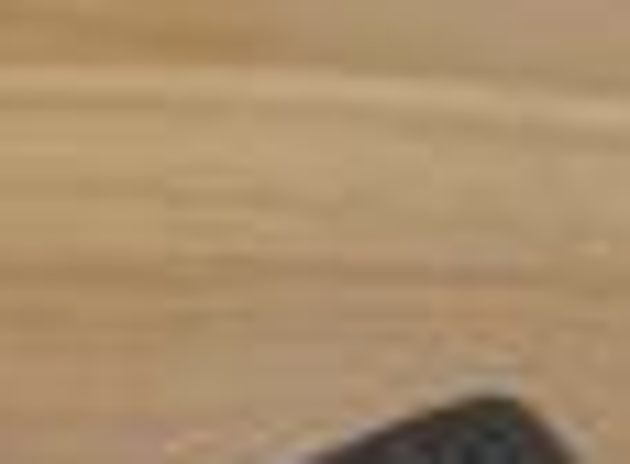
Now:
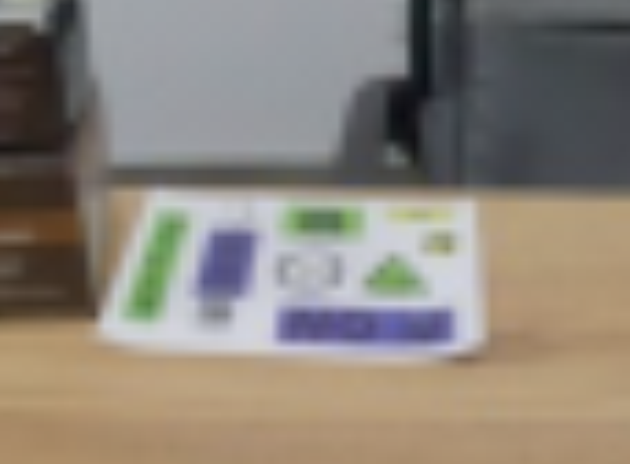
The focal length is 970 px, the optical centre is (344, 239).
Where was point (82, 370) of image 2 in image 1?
out of view
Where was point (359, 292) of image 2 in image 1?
out of view
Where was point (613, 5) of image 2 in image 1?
out of view
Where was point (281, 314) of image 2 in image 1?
out of view
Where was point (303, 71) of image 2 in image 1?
out of view
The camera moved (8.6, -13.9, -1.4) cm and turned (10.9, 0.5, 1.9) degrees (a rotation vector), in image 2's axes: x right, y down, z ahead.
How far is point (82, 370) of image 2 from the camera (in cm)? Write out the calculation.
Match in image 1: out of view, so can't triangulate
Estimated depth ~ 47.3 cm
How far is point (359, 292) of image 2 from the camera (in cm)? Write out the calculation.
Match in image 1: out of view, so can't triangulate
Estimated depth ~ 52.2 cm
